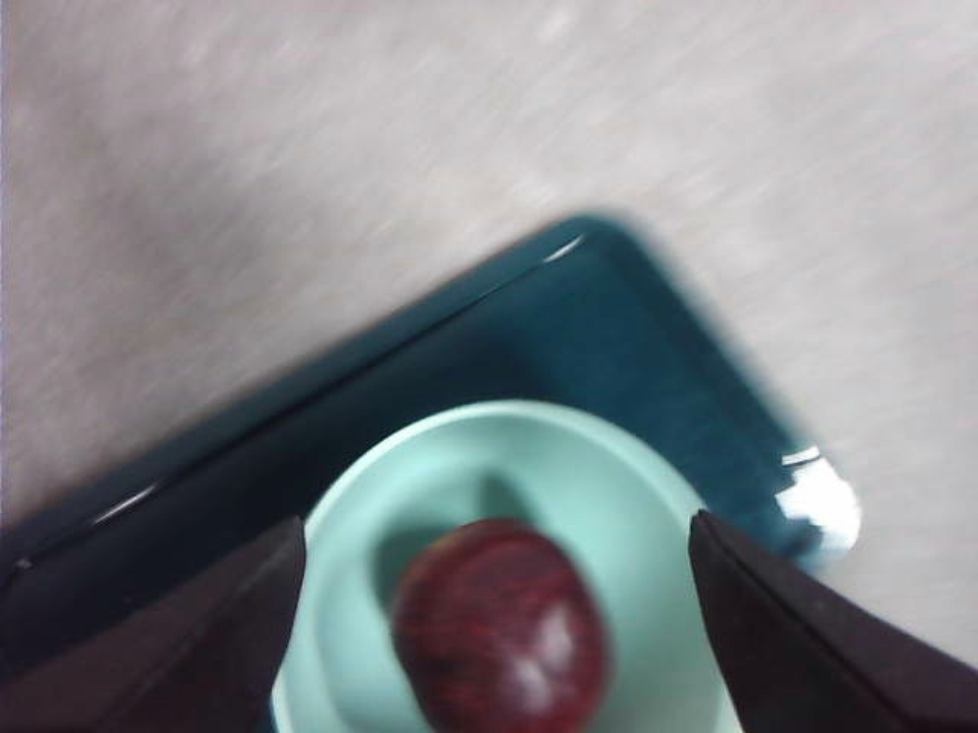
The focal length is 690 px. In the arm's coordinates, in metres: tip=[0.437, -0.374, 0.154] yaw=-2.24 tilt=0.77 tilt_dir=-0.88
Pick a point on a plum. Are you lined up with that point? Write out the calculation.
Plum: at (500, 642)
Spot straight below the gripper: (455, 573)
Offset right in the image ≈ 0.011 m
Offset up in the image ≈ -0.017 m
Image right, in the arm's axes = (cos(yaw), sin(yaw)) = (cos(-2.24), sin(-2.24)) = (-0.620, -0.784)
Image up, in the arm's axes = (-sin(yaw), cos(yaw)) = (0.784, -0.620)
Move = offset right × image right + offset up × image up = 0.011 × (-0.620, -0.784) + (-0.017) × (0.784, -0.620) = (-0.020, 0.002) m
New position = tip + move = (0.437, -0.374) + (-0.020, 0.002) = (0.417, -0.372) m
Length of the move = √((-0.020)² + 0.002²) = 0.02010 m
Lined up (within 0.02 m)? 0.02010 ≥ 0.02, so no
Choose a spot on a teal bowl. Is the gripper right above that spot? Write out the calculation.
Teal bowl: at (552, 466)
Spot straight below the gripper: (455, 573)
Offset right in the image ≈ 0.031 m
Offset up in the image ≈ 0.033 m
Image right, in the arm's axes = (cos(yaw), sin(yaw)) = (cos(-2.24), sin(-2.24)) = (-0.620, -0.784)
Image up, in the arm's axes = (-sin(yaw), cos(yaw)) = (0.784, -0.620)
Move = offset right × image right + offset up × image up = 0.031 × (-0.620, -0.784) + 0.033 × (0.784, -0.620) = (0.007, -0.045) m
New position = tip + move = (0.437, -0.374) + (0.007, -0.045) = (0.444, -0.419) m
Length of the move = √(0.007² + (-0.045)²) = 0.046 m
Lined up (within 0.02 m)? 0.046 ≥ 0.02, so no
